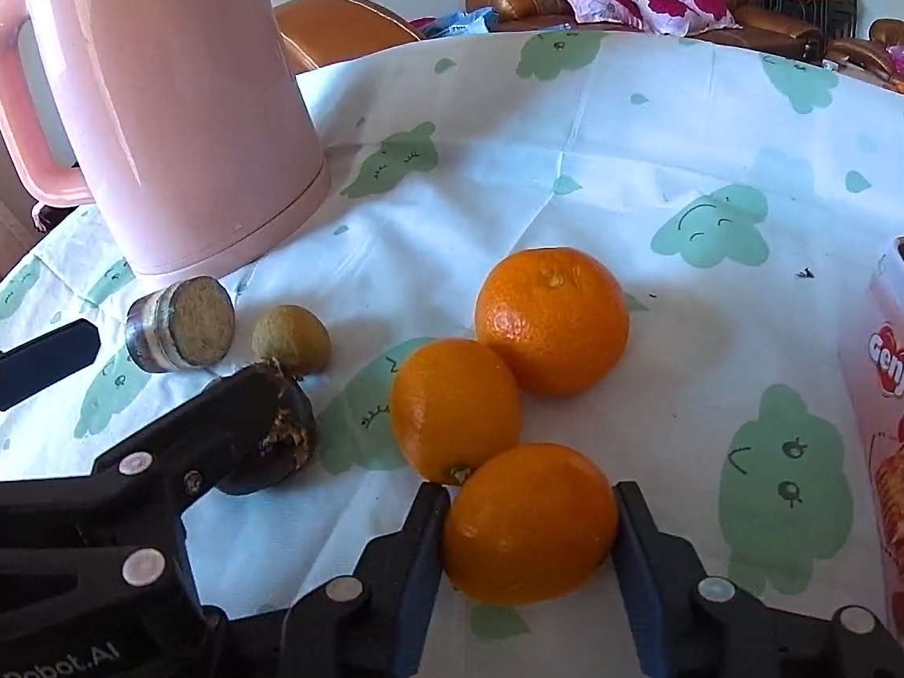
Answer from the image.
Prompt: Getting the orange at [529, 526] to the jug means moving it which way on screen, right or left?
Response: Left.

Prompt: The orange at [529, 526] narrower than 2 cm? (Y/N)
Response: N.

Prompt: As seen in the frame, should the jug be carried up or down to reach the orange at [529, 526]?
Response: Down.

